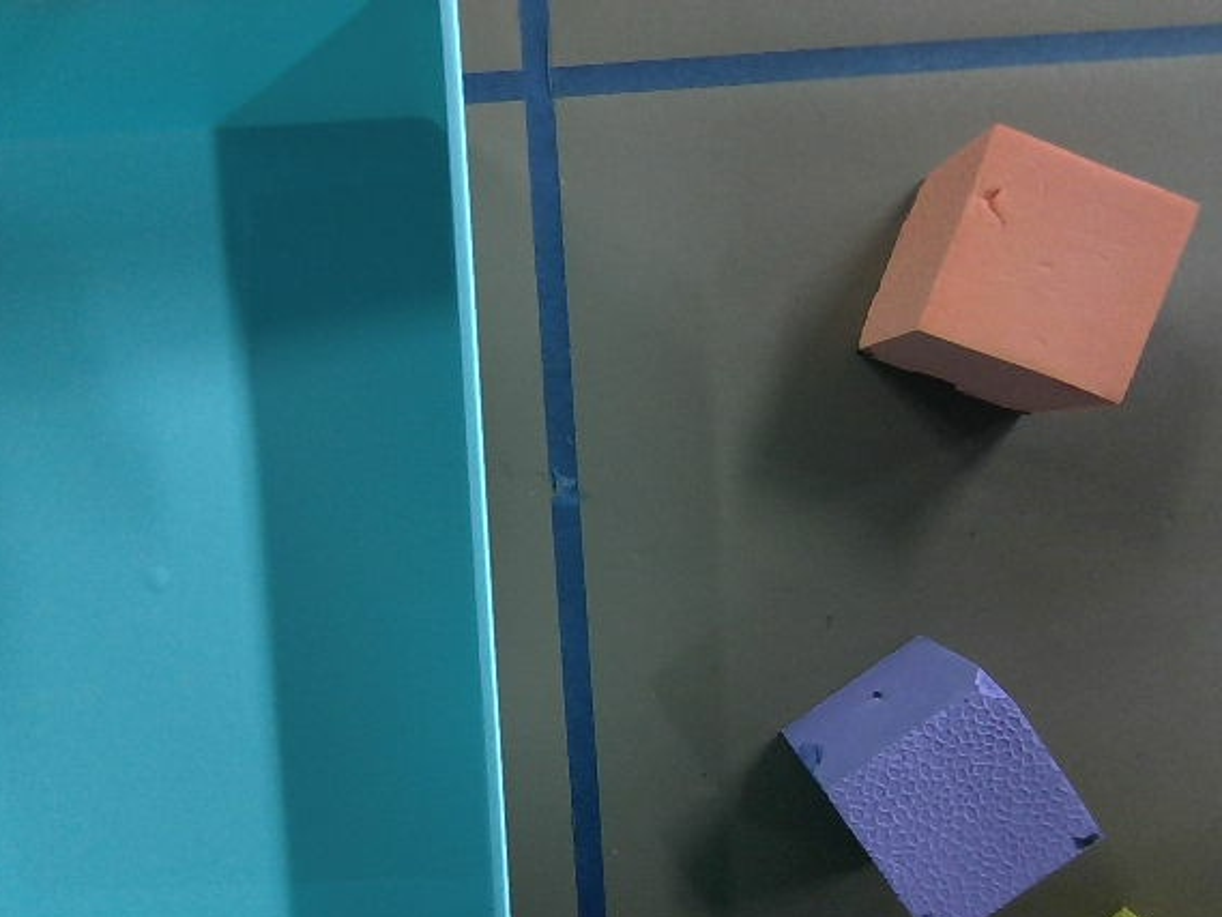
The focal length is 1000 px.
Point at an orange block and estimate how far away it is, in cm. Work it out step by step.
Pixel: (1034, 263)
Edges: (905, 227), (1150, 326)
Apparent span = √((1150 - 905)² + (326 - 227)²) = 264 px
True span ≈ 7.8 cm
Distance = focal length × true span / apparent span = 1000 × 7.8 / 264 = 29.5 cm
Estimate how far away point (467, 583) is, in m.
0.347
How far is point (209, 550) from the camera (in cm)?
34.7
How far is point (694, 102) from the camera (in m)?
0.332
